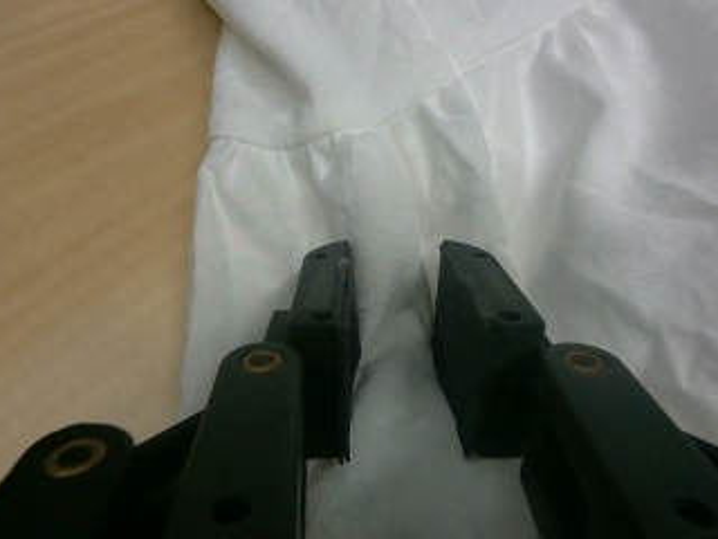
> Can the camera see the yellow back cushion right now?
no
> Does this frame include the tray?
no
> depth of the white garment at 568,169
0.161 m
> Between pixel 514,120 and pixel 642,245, which is nearer the lens?
pixel 642,245
> How far off is pixel 508,88 from whoever took this picture?
0.173 m
